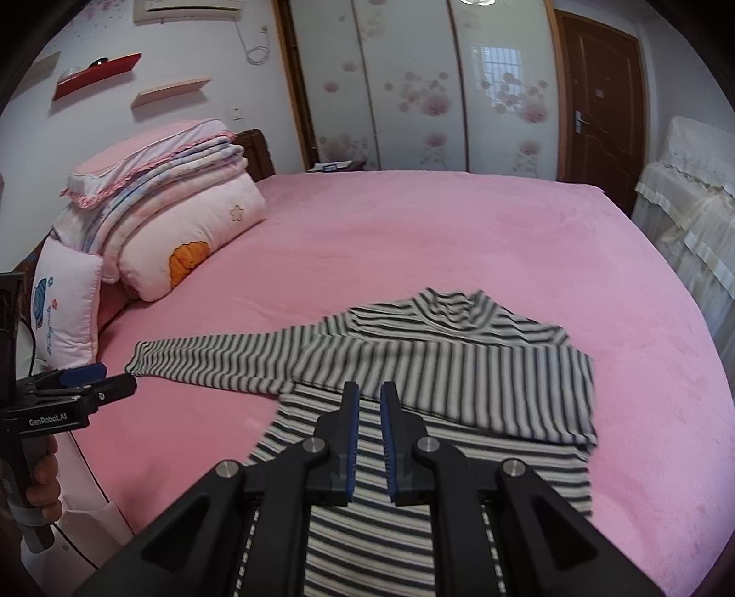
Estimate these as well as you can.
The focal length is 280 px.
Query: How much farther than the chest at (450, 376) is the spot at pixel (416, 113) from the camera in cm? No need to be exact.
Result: 125 cm
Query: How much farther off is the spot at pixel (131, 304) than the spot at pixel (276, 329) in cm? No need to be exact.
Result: 19 cm
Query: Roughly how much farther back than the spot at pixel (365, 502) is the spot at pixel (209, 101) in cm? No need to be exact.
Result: 89 cm
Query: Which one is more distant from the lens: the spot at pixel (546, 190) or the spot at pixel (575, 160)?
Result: the spot at pixel (575, 160)
